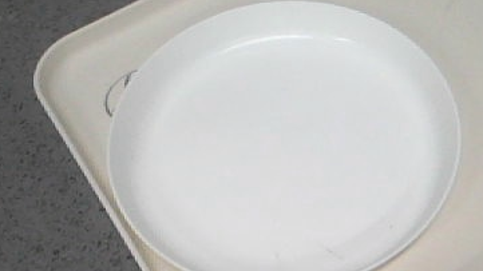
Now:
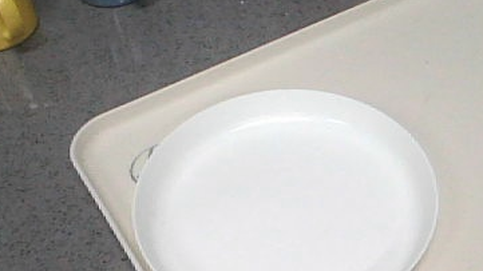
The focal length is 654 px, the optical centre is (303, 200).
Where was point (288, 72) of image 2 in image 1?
out of view
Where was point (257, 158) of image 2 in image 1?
[250, 85]
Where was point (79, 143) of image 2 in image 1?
[44, 71]
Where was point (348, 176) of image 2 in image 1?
[355, 107]
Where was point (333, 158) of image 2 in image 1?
[338, 84]
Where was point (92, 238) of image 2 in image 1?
[66, 184]
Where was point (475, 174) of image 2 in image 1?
out of view
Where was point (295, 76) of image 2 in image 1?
out of view
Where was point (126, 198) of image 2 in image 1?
[102, 135]
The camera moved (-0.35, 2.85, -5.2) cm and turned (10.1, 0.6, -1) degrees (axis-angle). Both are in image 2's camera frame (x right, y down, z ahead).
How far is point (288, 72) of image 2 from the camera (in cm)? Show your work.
Match in image 1: out of view, so can't triangulate
Estimated depth ≈ 49.9 cm
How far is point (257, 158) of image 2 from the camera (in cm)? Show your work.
Match in image 1: (250, 85)
Lens distortion: small
With the camera's turn undone = (250, 85) rotated by (-10.1, -0.6, 1) degrees = (245, 200)
Disparity in y = 200 − 158 = 42 px
Pixels from centre = 200 − 200 = 0 px
Depth = (focal length × move down − pixels from centre × move ahead) / disparity = (654 × 2.85 − 0 × (-5.2)) / 42 = (1863.9 − 0) / 42 = 1863.9 / 42 = 44.4 cm
